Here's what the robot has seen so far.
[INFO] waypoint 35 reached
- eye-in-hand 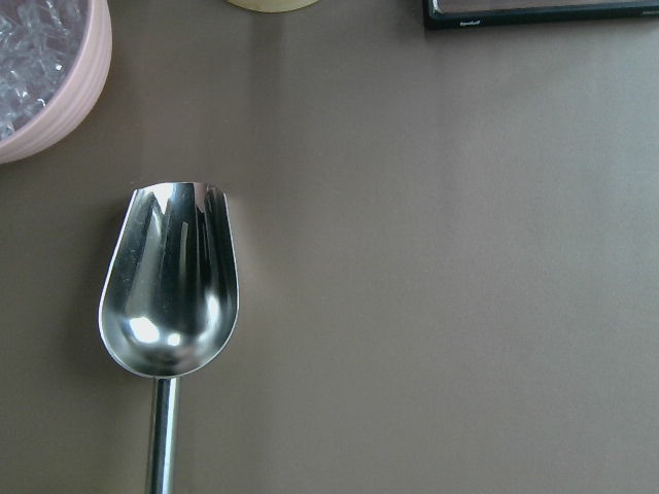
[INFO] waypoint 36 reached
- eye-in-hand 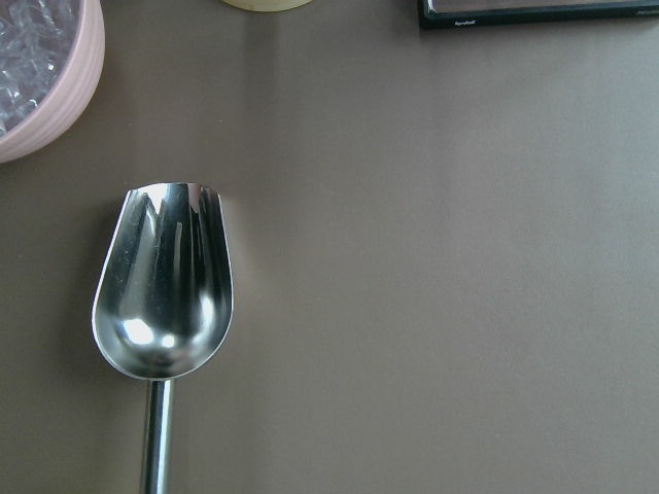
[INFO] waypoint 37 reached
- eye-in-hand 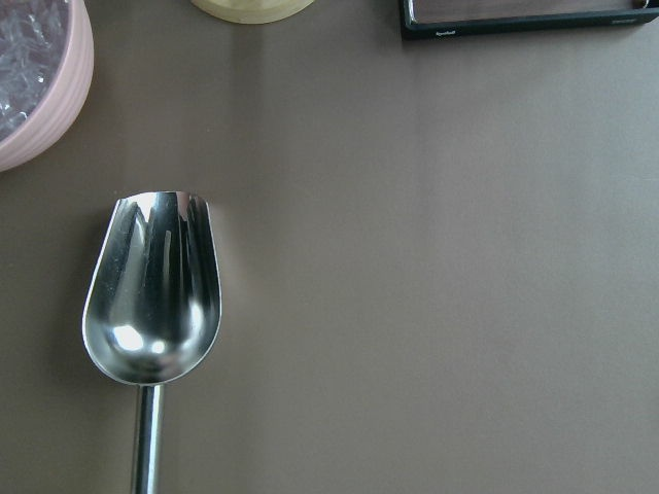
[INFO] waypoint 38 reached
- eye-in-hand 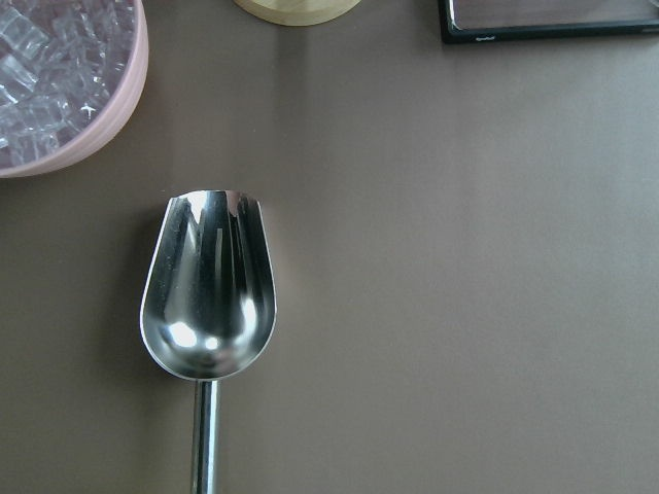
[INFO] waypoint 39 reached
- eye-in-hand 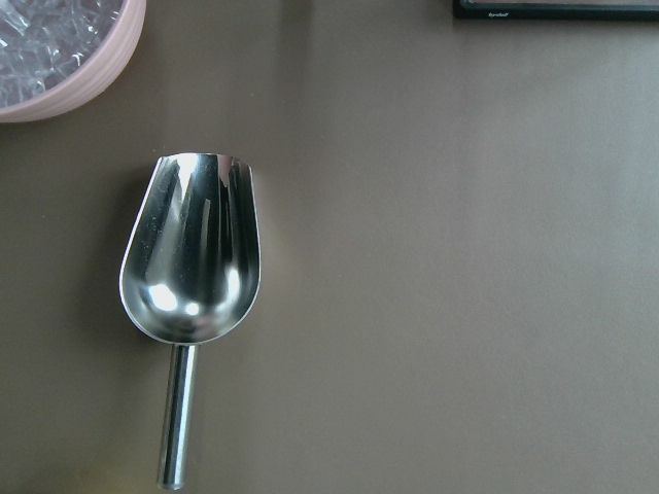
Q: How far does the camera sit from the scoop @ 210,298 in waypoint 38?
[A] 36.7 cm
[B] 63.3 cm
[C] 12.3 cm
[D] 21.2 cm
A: [A]
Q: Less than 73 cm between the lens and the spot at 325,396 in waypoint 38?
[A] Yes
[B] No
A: [A]
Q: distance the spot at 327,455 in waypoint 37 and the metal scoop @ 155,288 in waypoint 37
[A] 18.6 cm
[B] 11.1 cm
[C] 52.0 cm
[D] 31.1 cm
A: [A]
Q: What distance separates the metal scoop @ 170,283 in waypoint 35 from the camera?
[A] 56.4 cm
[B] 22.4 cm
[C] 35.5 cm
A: [C]
